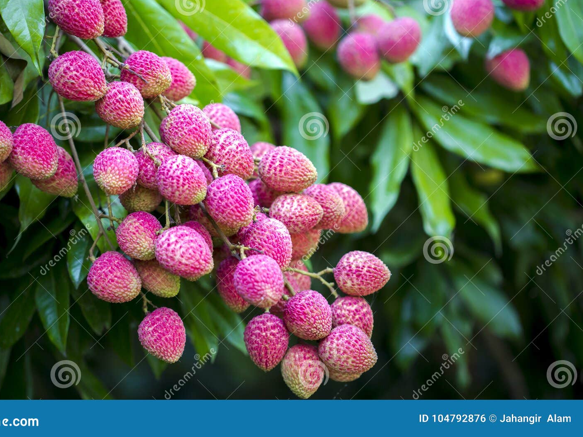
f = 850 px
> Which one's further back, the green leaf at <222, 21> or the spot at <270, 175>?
The green leaf at <222, 21> is the farther one.
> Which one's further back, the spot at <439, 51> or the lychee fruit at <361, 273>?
The spot at <439, 51> is the farther one.
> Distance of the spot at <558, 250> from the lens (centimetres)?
I'd say 82cm.
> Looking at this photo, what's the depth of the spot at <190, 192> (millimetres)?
452mm, roughly.
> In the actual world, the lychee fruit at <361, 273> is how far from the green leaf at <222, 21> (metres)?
About 0.22m, straight-line.
